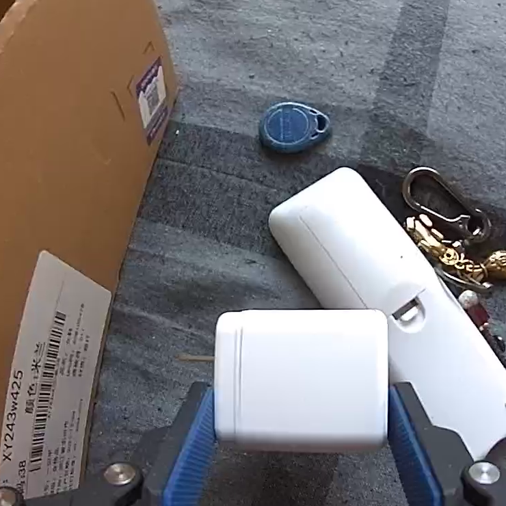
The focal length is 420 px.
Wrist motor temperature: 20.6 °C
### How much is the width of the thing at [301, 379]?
I'd estimate 0.048 m.

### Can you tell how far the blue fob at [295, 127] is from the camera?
Around 0.186 m.

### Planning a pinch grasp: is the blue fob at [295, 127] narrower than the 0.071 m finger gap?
Yes.

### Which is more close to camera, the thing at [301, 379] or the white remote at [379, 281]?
The thing at [301, 379] is closer.

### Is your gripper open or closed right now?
Partly open, closed around a white object.

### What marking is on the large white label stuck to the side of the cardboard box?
The label has a black barcode with printed text and characters next to it.

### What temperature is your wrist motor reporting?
My wrist motor is reporting 20.6 °C.

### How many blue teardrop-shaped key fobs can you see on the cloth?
There is one blue teardrop-shaped key fob on the cloth.

